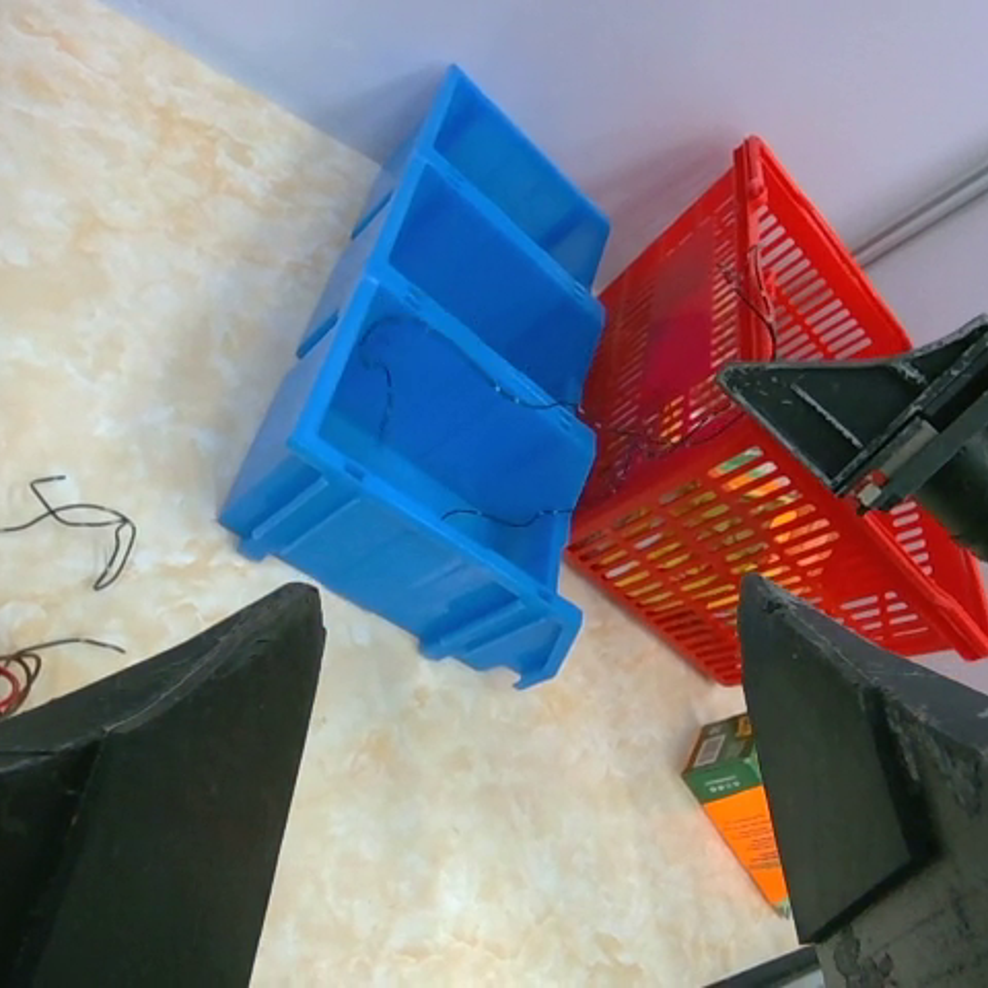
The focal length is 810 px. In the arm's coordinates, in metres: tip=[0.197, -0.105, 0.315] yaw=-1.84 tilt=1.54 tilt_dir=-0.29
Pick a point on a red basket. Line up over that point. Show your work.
Red basket: at (700, 503)
Spot straight below the gripper: (12, 871)
Gap right in the picture ≈ 0.318 m
Gap up in the picture ≈ 0.276 m
Picture right, in the arm's axes = (cos(yaw), sin(yaw)) = (cos(-1.84), sin(-1.84)) = (-0.266, -0.964)
Picture up, in the arm's axes = (-sin(yaw), cos(yaw)) = (0.964, -0.266)
Move = gap right × picture right + gap up × picture up = 0.318 × (-0.266, -0.964) + 0.276 × (0.964, -0.266) = (0.181, -0.380) m
Target = tip + move = (0.197, -0.105) + (0.181, -0.380) = (0.378, -0.485) m
Length of the move = √(0.181² + (-0.380)²) = 0.421 m
Lined up before the move (within 0.02 m)? 0.421 ≥ 0.02, so no
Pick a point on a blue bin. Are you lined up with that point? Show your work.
Blue bin: at (412, 474)
Spot straight below the gripper: (12, 871)
Gap right in the picture ≈ 0.163 m
Gap up in the picture ≈ 0.296 m
Picture right, in the arm's axes = (cos(yaw), sin(yaw)) = (cos(-1.84), sin(-1.84)) = (-0.266, -0.964)
Picture up, in the arm's axes = (-sin(yaw), cos(yaw)) = (0.964, -0.266)
Move = gap right × picture right + gap up × picture up = 0.163 × (-0.266, -0.964) + 0.296 × (0.964, -0.266) = (0.242, -0.236) m
Target = tip + move = (0.197, -0.105) + (0.242, -0.236) = (0.439, -0.341) m
Length of the move = √(0.242² + (-0.236)²) = 0.338 m
Lined up (within 0.02 m)? 0.338 ≥ 0.02, so no
